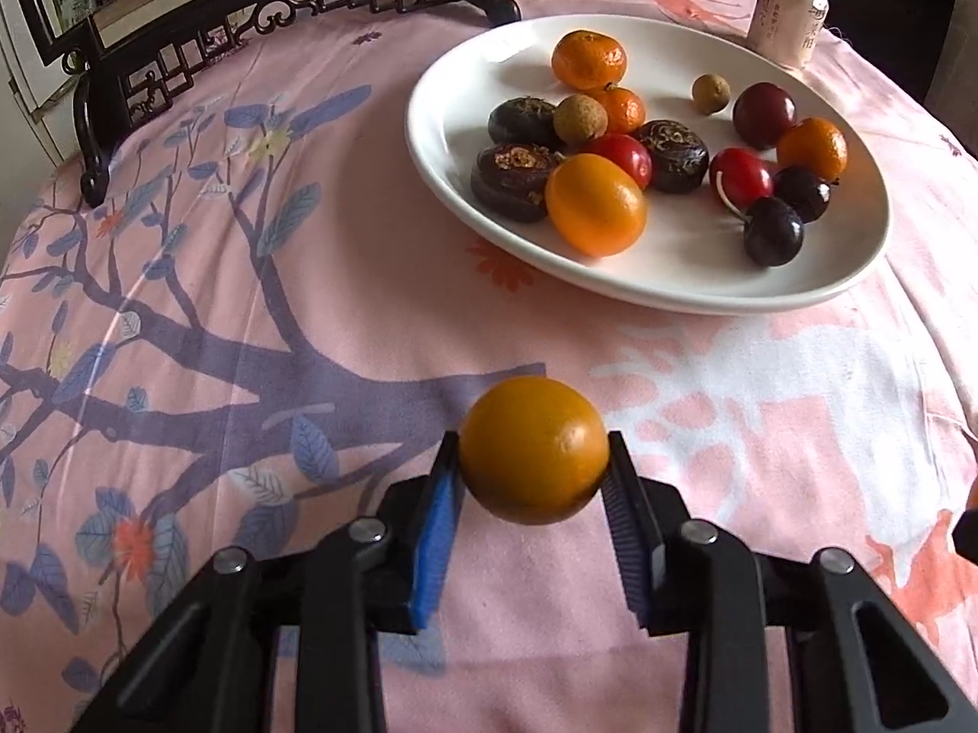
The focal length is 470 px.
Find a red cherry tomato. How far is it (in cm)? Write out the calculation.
Pixel: (621, 151)
Opposite edges: (596, 138), (652, 173)
Apparent size = sqrt((652 - 596)^2 + (173 - 138)^2) = 66 px
Actual size: about 2.8 cm
Depth = focal length * actual size / apparent size = 470 * 2.8 / 66 = 19.9 cm
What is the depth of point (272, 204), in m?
0.210
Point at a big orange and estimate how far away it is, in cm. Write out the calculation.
Pixel: (532, 440)
Opposite edges: (465, 417), (598, 484)
Apparent size = sqrt((598 - 465)^2 + (484 - 417)^2) = 149 px
Actual size: about 3.4 cm
Depth = focal length * actual size / apparent size = 470 * 3.4 / 149 = 10.7 cm
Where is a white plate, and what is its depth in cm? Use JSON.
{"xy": [689, 260], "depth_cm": 18.7}
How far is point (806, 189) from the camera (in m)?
0.189
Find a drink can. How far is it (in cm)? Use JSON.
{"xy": [790, 10], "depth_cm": 28.7}
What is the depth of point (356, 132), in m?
0.235
